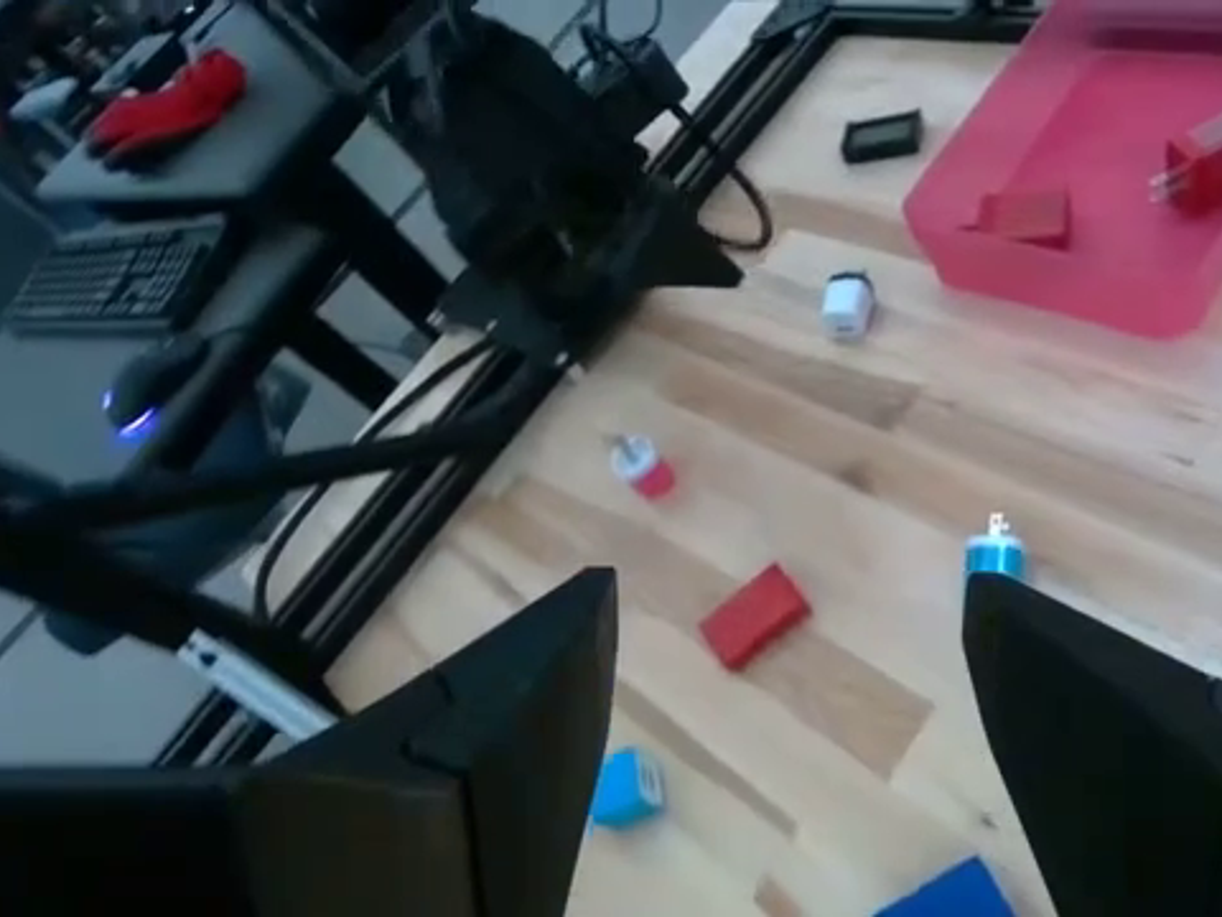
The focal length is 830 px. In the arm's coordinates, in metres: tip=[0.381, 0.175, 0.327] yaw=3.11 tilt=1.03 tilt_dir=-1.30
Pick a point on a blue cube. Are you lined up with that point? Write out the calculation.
Blue cube: at (627, 801)
Going straight down, the gripper lands at: (1085, 894)
Gap right in the picture ≈ -0.217 m
Gap up in the picture ≈ 0.052 m
Picture right, in the arm's axes = (cos(yaw), sin(yaw)) = (cos(3.11), sin(3.11)) = (-1.000, 0.032)
Picture up, in the arm's axes = (-sin(yaw), cos(yaw)) = (-0.032, -1.000)
Move = gap right × picture right + gap up × picture up = -0.217 × (-1.000, 0.032) + 0.052 × (-0.032, -1.000) = (0.215, -0.059) m
Goal = tip + move = (0.381, 0.175) + (0.215, -0.059) = (0.596, 0.116) m
Length of the move = √(0.215² + (-0.059)²) = 0.223 m
Lined up (within 0.02 m)? 0.223 ≥ 0.02, so no
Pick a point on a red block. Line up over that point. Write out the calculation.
Red block: at (762, 610)
Going straight down, the gripper lands at: (1085, 894)
Gap right in the picture ≈ -0.142 m
Gap up in the picture ≈ 0.155 m
Picture right, in the arm's axes = (cos(yaw), sin(yaw)) = (cos(3.11), sin(3.11)) = (-1.000, 0.032)
Picture up, in the arm's axes = (-sin(yaw), cos(yaw)) = (-0.032, -1.000)
Move = gap right × picture right + gap up × picture up = -0.142 × (-1.000, 0.032) + 0.155 × (-0.032, -1.000) = (0.137, -0.160) m
Goal = tip + move = (0.381, 0.175) + (0.137, -0.160) = (0.518, 0.015) m
Length of the move = √(0.137² + (-0.160)²) = 0.211 m
Lined up before the move (within 0.02 m)? 0.211 ≥ 0.02, so no
